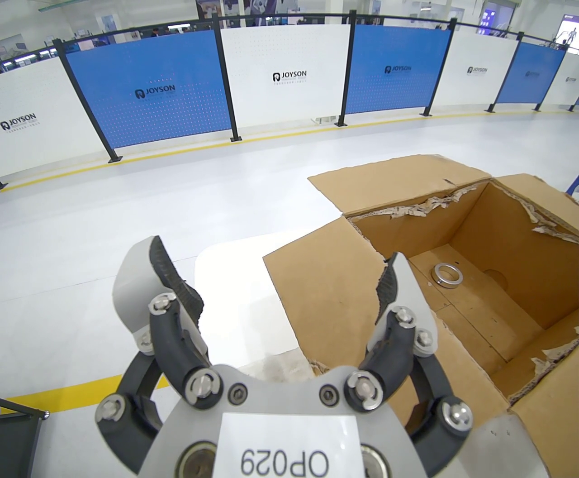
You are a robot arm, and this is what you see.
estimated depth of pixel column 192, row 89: 2.27 metres
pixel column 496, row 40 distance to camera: 2.69 metres
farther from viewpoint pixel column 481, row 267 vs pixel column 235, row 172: pixel column 235, row 172
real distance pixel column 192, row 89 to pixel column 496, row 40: 4.32 metres
